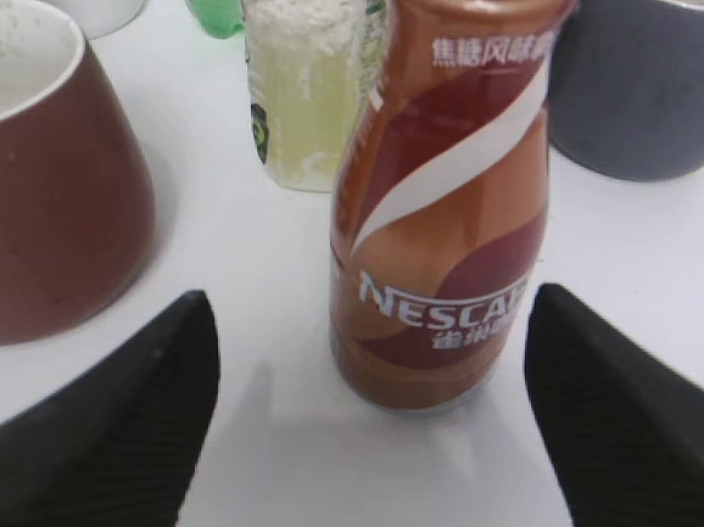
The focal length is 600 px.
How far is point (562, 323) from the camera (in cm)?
10.4
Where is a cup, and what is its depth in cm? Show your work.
Pixel: (72, 207)
Edge pixels: (72, 20), (72, 325)
Span in pixels = 325 - 20 = 305 px
True span: about 9.5 cm
Distance = focal length * true span / span in pixels = 600 * 9.5 / 305 = 18.7 cm
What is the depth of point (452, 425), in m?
0.185
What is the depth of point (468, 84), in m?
0.109
